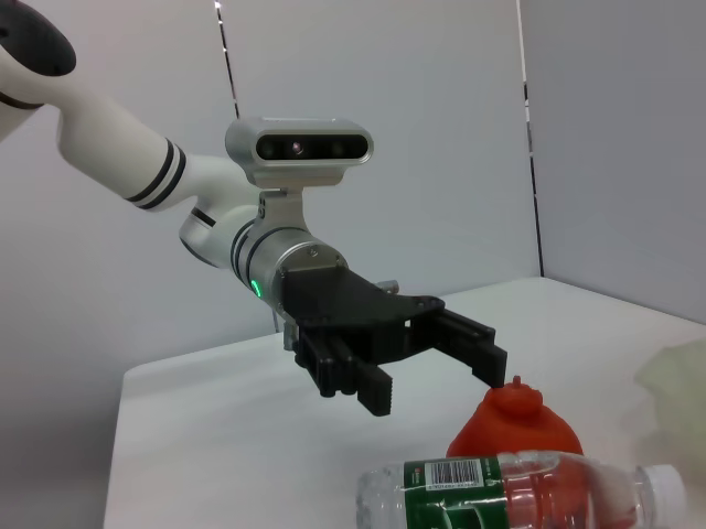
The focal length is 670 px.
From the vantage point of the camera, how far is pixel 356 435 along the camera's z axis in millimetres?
554

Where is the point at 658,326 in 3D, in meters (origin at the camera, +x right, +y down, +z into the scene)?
(0.315, 0.065, 0.714)

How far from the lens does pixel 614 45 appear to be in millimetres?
742

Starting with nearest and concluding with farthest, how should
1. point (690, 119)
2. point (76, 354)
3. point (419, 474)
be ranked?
1. point (419, 474)
2. point (690, 119)
3. point (76, 354)

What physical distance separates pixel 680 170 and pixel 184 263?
0.567 metres

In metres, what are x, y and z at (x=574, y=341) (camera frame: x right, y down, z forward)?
(0.225, 0.079, 0.707)

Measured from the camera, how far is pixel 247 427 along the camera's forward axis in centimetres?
60.2

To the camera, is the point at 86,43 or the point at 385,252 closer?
the point at 86,43

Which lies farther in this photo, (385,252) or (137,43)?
(385,252)

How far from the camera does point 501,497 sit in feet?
1.140

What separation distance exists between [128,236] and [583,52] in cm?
57.9

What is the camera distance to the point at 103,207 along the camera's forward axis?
78.2cm

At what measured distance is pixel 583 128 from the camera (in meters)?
0.822

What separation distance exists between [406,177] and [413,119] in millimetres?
76

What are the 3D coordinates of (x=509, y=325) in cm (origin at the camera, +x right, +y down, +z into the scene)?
(17.4, 7.0, 78.6)

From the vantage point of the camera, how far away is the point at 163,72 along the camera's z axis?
30.41 inches

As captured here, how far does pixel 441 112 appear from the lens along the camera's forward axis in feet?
2.910

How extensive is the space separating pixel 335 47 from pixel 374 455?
0.521m

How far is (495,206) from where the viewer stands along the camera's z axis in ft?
3.080

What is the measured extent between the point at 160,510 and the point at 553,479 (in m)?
0.283

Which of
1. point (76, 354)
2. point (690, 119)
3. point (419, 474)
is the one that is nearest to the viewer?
point (419, 474)

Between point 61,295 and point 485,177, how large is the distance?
562mm
